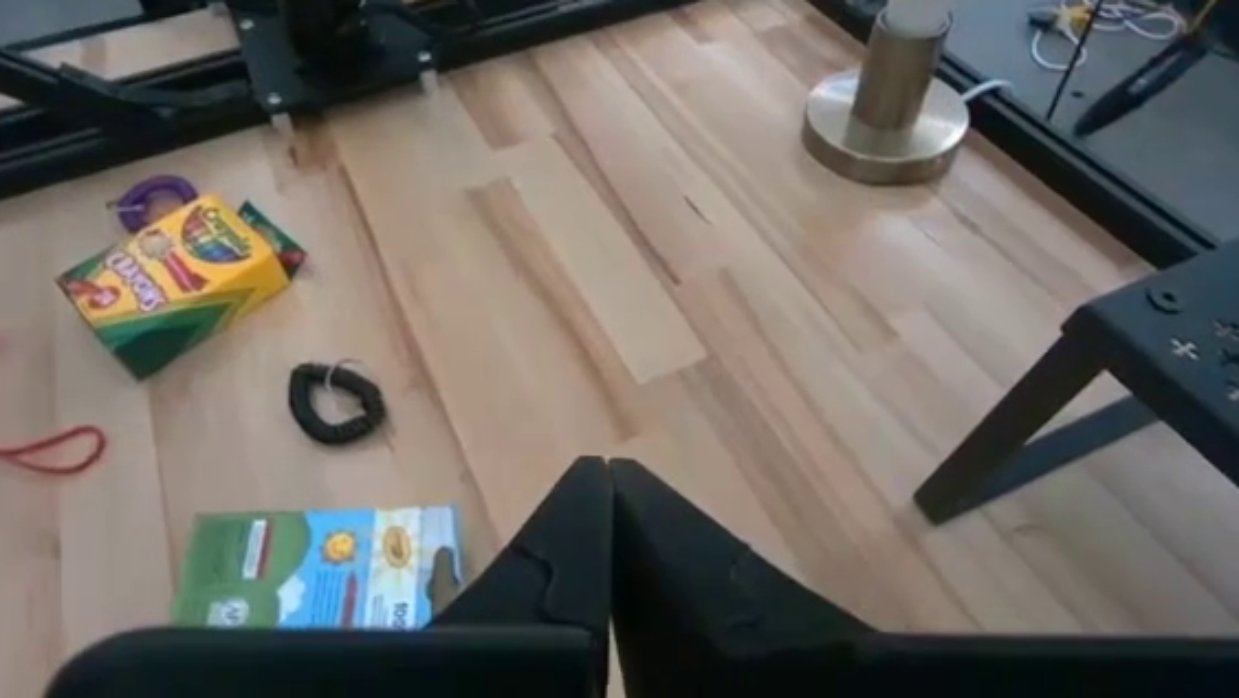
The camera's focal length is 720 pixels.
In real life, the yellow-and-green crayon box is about 11.0cm long.
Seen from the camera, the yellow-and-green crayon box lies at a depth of 37.4cm.
